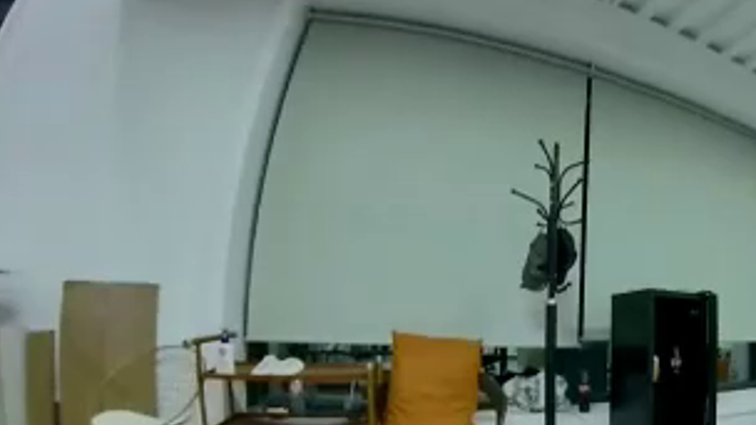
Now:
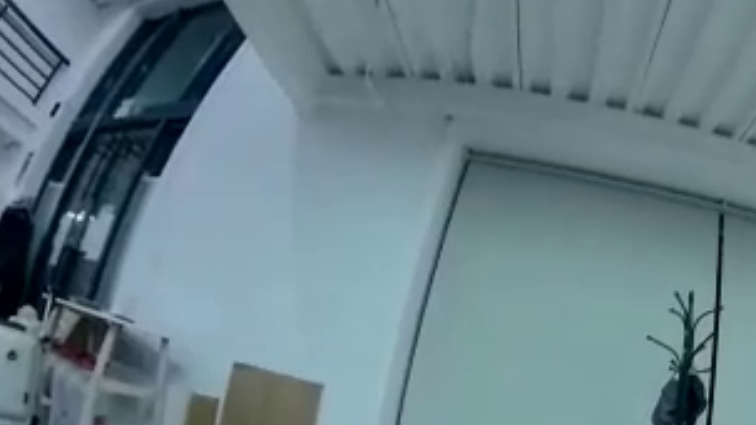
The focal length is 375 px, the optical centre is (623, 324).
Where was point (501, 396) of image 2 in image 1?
[356, 273]
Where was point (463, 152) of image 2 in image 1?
[305, 11]
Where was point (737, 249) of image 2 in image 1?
[603, 114]
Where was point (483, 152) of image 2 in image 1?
[327, 10]
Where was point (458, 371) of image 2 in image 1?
[306, 251]
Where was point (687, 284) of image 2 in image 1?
[552, 135]
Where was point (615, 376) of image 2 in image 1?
[479, 242]
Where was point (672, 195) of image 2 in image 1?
[537, 56]
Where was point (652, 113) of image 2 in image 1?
out of view
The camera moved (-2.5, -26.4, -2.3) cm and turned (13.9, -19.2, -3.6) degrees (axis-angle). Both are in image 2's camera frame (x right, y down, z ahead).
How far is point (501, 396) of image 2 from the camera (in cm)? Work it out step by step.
Same point in image 1: (356, 273)
Lens distortion: too large to triangulate
Estimated depth ≈ 194.8 cm
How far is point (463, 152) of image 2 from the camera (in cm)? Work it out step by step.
Same point in image 1: (305, 11)
Lens distortion: too large to triangulate
Estimated depth ≈ 217.5 cm
